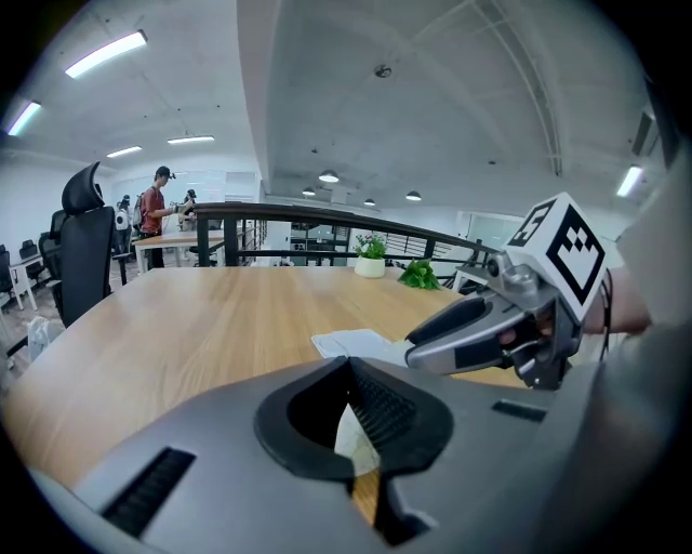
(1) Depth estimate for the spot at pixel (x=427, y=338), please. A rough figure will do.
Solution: The spot at pixel (x=427, y=338) is at a depth of 0.16 m.
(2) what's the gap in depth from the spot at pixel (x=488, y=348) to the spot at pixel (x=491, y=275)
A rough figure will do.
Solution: The distance from the camera to the spot at pixel (x=491, y=275) minus the distance to the spot at pixel (x=488, y=348) comes out to 0.04 m.
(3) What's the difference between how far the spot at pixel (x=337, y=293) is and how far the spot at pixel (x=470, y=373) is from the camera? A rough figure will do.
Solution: How much farther the spot at pixel (x=337, y=293) is than the spot at pixel (x=470, y=373) from the camera: 0.27 m.
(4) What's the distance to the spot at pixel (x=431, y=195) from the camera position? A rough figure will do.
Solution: The z-distance from the camera to the spot at pixel (x=431, y=195) is 5.57 m.
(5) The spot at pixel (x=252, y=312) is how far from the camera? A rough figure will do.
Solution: The spot at pixel (x=252, y=312) lies at roughly 0.32 m from the camera.
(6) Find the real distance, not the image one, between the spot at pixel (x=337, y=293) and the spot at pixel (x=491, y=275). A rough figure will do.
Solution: The spot at pixel (x=337, y=293) and the spot at pixel (x=491, y=275) are 0.38 m apart.
